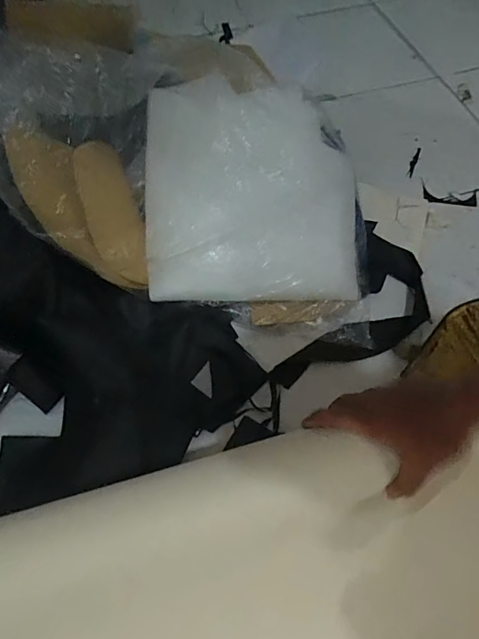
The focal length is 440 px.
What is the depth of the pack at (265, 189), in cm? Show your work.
Endpoints: (219, 79), (219, 301)
Real span ≈ 36.6 cm
Span in the image = 301 - 79 = 222 px
Depth = focal length × real span / span in the image = 440 × 36.6 / 222 = 72.5 cm
